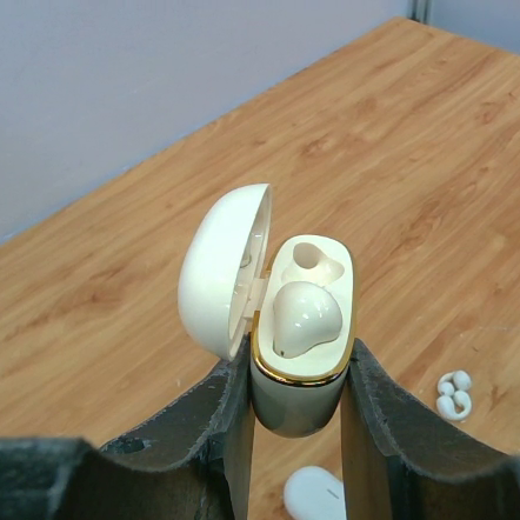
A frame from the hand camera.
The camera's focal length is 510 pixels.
**Question:** Left of the end effector or right of it, where's the lid near <225, 255>?
**Answer:** left

**Question:** Q: how far are the fingertips from the small white looped earbud near <305, 305>, in centimeters? Roughly is fine. Number only.
**Answer:** 4

**Question:** Do we move right or left to line up with the cream charging case near <228, 300>?
**Answer:** left

**Question:** Depth of the cream charging case near <228, 300> from the viewer, in centimeters? Roughly is fine. Number only.
**Answer:** 10

